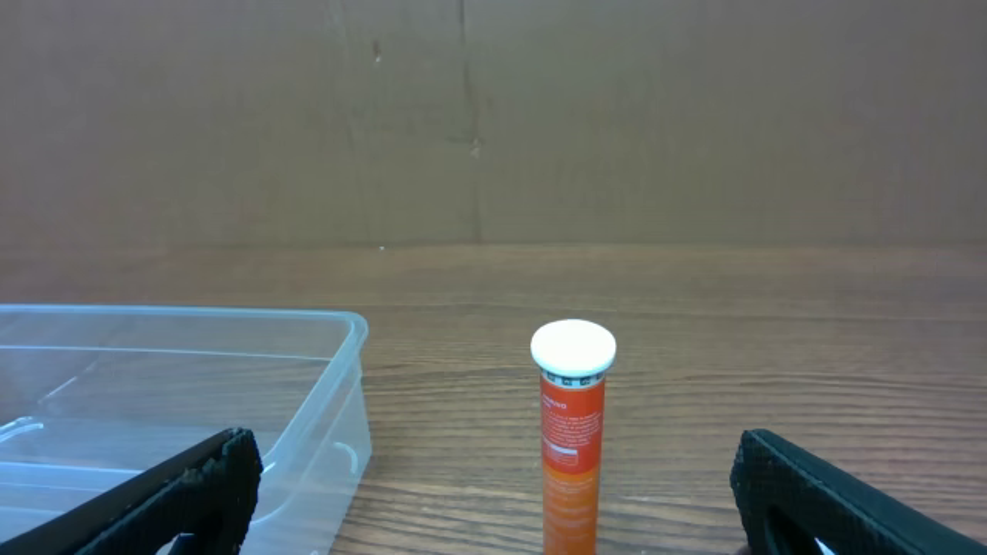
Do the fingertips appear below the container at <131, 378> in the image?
Yes.
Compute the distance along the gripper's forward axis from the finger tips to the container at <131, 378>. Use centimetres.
That'd be 22.5 centimetres.
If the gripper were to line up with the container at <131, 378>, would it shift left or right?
Looks like left.
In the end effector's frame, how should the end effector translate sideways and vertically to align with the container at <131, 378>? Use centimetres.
You'd move 26.3 centimetres to the left and 14.8 centimetres down.
